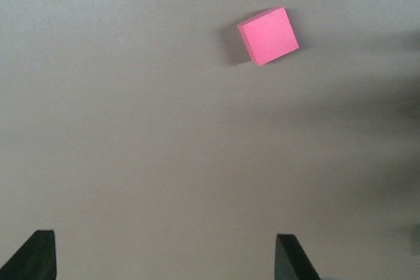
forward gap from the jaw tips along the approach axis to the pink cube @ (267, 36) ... 34.7 cm
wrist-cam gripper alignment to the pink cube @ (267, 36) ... Right 11.4 cm, then up 13.5 cm
